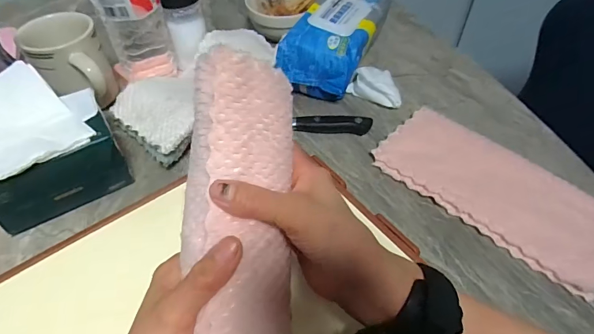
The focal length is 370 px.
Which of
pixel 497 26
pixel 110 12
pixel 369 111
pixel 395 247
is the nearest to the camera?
pixel 395 247

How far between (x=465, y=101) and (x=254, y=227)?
0.378 meters

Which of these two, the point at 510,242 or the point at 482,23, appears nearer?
the point at 510,242

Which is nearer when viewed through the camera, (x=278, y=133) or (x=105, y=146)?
(x=278, y=133)

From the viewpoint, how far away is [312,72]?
45.9cm

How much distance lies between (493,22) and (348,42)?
91.1cm

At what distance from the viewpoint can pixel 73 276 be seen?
33.1cm

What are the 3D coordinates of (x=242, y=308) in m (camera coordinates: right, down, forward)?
(-0.032, 0.083, 0.222)

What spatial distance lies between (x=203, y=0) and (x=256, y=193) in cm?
59.1

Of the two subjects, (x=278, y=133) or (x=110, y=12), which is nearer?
(x=278, y=133)

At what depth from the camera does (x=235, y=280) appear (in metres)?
0.225

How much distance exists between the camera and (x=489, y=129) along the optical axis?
0.456 metres

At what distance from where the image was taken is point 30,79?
374 millimetres

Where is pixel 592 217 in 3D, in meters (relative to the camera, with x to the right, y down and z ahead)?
(0.285, 0.049, 0.353)

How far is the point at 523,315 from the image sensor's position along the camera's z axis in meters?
0.317

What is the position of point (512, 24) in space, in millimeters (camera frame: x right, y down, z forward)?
(619, -410, 1044)

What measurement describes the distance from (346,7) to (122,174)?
1.150 feet

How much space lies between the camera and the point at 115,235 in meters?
0.352

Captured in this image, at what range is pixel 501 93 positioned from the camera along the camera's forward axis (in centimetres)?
47.9

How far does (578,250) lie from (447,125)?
0.588 feet

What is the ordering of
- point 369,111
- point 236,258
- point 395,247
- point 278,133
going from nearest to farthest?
1. point 236,258
2. point 278,133
3. point 395,247
4. point 369,111

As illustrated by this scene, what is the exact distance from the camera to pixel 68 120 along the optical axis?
1.201 feet

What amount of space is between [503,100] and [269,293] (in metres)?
0.408
